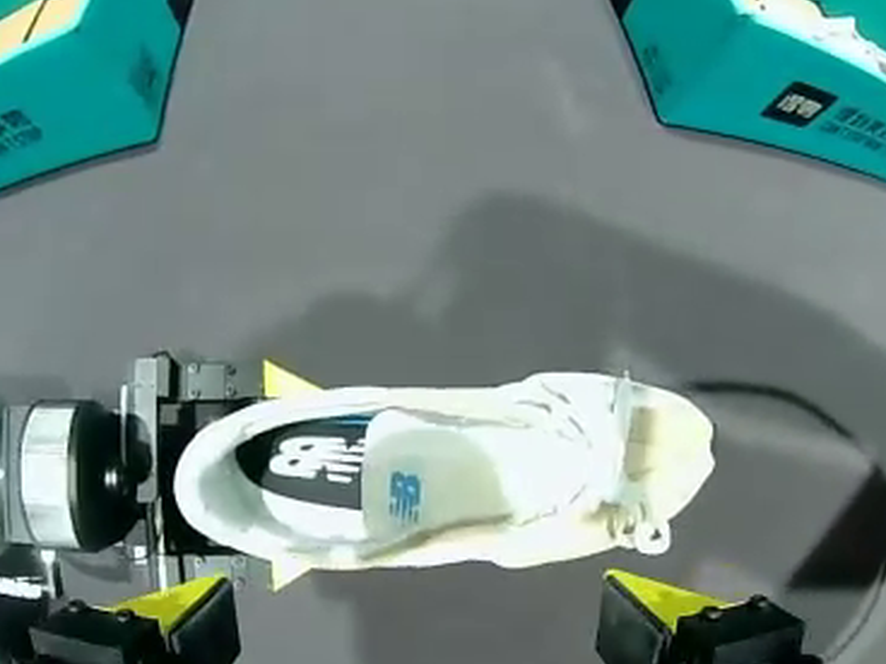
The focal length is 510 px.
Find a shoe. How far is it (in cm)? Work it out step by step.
Position in the image: (542, 470)
Endpoints: (437, 391), (450, 561)
Span in the image = sqrt((450 - 437)^2 + (561 - 391)^2) = 170 px
True span: about 7.8 cm
Distance from the camera = focal length * true span / span in the image = 510 * 7.8 / 170 = 23.4 cm
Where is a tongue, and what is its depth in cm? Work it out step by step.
Position in the image: (436, 472)
Endpoints: (362, 475), (569, 475)
Span in the image = 569 - 362 = 207 px
True span: about 9.7 cm
Distance from the camera = focal length * true span / span in the image = 510 * 9.7 / 207 = 23.9 cm
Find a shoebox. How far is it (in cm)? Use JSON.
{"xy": [61, 51], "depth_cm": 20.0}
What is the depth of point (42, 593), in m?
0.21
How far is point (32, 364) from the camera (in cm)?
31.0
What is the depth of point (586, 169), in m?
0.33
